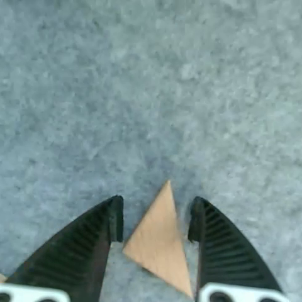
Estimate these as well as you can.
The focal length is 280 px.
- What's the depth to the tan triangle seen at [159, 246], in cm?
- 12.0 cm
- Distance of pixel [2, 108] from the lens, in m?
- 0.120 m
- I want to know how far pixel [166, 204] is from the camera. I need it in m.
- 0.120 m
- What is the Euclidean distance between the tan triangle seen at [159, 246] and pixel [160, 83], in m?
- 0.069 m
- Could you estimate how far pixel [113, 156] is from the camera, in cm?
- 12.1 cm
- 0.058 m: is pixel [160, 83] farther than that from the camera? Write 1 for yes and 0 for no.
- 1
